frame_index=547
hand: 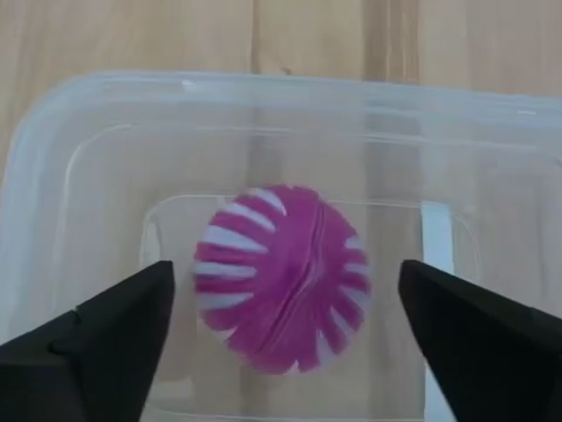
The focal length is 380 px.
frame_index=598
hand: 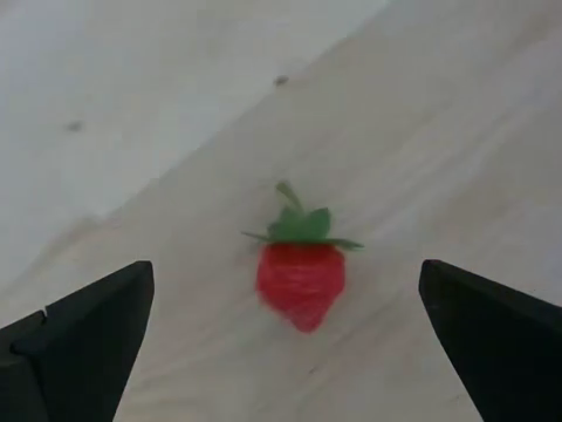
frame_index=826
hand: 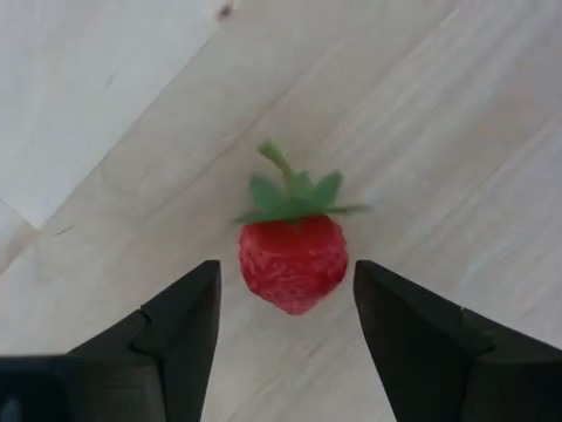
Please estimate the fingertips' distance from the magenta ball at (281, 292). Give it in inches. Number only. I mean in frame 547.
0.2

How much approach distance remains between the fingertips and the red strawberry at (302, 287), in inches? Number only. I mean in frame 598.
0.4

